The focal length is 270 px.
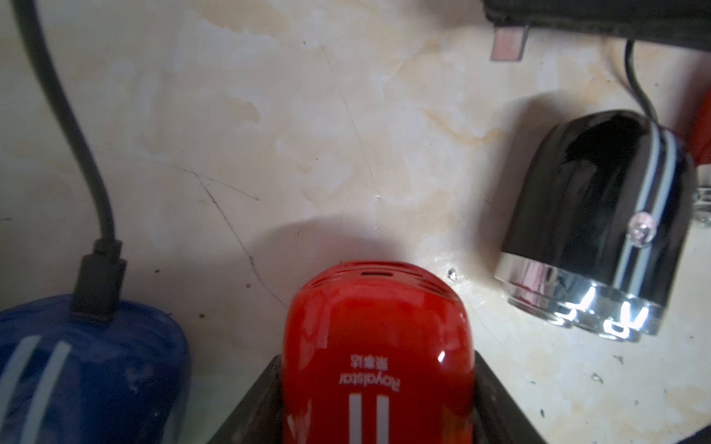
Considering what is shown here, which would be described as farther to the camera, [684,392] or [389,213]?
[684,392]

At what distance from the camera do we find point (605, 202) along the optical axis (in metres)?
0.079

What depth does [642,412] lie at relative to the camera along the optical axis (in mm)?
128

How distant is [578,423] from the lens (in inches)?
4.84

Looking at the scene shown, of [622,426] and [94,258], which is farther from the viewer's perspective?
[622,426]

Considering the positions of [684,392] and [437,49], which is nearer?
[437,49]

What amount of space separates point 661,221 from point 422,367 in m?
0.086

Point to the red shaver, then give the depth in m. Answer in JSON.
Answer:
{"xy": [377, 317], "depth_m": 0.069}

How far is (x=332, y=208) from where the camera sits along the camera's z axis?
0.099m

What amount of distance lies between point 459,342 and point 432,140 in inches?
2.60

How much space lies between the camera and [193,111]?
0.091m

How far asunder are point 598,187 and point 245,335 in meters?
0.124

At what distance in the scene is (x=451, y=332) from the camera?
71 millimetres

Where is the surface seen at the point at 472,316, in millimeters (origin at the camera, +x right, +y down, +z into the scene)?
(49, 37, 111)

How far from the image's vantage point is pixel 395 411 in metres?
0.067

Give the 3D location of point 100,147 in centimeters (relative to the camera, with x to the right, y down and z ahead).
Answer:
(-7.8, -2.1, 8.8)

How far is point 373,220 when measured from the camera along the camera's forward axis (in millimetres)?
102

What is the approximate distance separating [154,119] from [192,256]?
0.042 meters
